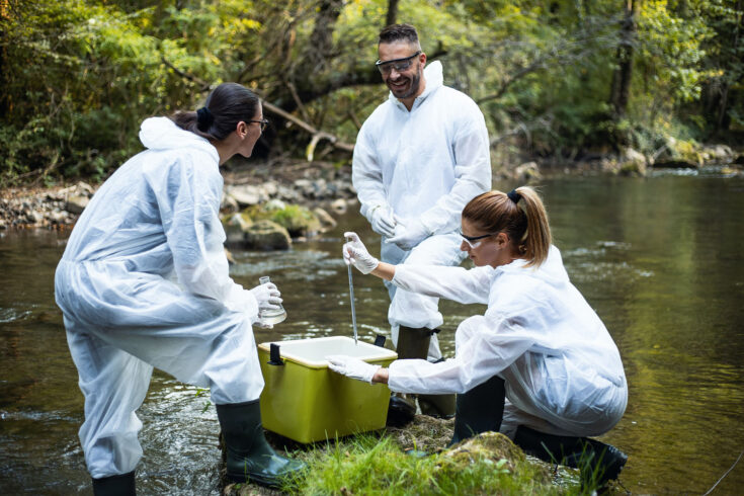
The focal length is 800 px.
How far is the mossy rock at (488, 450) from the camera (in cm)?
270.1
